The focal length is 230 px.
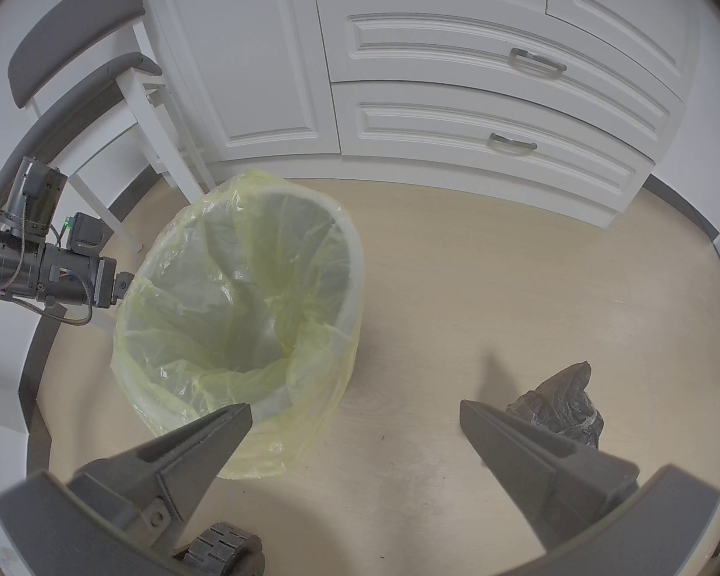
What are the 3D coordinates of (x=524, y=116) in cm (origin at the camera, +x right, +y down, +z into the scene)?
(33.7, -34.9, 33.6)

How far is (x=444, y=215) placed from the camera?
0.511 meters

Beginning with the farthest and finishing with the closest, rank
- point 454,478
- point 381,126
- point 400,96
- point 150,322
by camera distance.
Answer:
point 381,126, point 400,96, point 454,478, point 150,322

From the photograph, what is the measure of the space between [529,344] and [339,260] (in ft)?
1.237

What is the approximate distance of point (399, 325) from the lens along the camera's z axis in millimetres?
381

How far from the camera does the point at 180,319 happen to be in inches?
7.68

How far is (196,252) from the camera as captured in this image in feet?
0.668

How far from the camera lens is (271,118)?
468mm

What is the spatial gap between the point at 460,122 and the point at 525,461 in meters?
0.557

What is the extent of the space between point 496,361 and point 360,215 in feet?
1.360

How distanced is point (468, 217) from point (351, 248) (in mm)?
458

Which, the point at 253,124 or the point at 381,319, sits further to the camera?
the point at 253,124

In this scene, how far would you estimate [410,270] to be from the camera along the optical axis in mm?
437

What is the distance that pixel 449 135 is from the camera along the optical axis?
432mm

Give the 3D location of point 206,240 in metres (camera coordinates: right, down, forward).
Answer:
(-0.162, -0.051, 0.208)

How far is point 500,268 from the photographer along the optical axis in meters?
0.425

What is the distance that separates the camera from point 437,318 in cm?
38.2

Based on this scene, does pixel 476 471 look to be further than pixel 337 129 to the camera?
No

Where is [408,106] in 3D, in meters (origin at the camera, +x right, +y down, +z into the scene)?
(0.104, -0.382, 0.399)

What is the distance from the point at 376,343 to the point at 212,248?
0.275 metres

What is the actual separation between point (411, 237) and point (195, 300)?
0.414 m

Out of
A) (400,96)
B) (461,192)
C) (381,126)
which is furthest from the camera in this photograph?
(461,192)

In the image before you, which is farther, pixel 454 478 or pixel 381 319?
pixel 381 319
